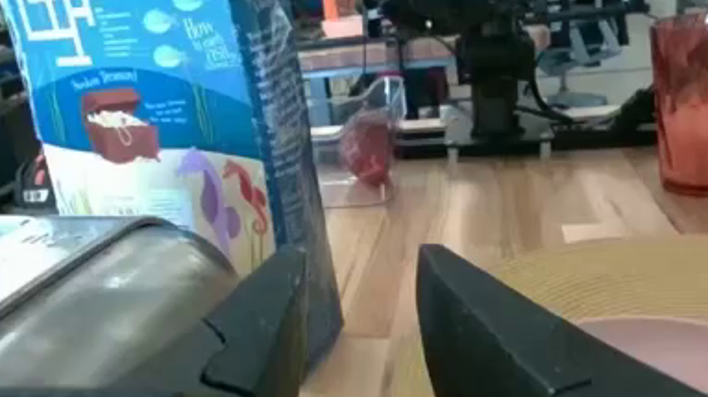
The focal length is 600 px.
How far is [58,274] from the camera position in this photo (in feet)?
0.493

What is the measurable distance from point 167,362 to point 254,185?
280mm

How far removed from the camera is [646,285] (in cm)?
45.5

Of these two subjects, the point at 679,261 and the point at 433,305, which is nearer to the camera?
the point at 433,305

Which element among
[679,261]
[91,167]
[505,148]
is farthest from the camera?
[505,148]

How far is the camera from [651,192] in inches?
23.86

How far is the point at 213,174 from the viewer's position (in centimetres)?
35.2

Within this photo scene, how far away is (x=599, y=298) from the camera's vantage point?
0.447 m

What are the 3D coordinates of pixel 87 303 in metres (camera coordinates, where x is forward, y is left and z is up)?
(0.146, 0.066, -0.026)

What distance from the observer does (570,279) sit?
47.4cm

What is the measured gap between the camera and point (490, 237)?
0.562 m

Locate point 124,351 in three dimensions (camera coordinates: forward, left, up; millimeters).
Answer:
(147, 57, -38)

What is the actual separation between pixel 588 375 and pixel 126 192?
0.375m

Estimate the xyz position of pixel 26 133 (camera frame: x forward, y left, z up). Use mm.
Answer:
(3539, 2021, 398)

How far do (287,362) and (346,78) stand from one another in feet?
6.098

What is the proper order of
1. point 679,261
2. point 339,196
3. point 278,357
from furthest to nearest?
point 339,196 > point 679,261 > point 278,357

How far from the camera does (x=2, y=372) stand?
121mm

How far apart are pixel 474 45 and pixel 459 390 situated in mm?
663

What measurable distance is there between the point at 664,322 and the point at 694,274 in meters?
0.123

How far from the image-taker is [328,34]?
1.981 meters

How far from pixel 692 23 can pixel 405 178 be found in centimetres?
33.0

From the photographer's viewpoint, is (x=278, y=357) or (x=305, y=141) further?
(x=305, y=141)

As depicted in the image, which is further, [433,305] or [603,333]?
[603,333]
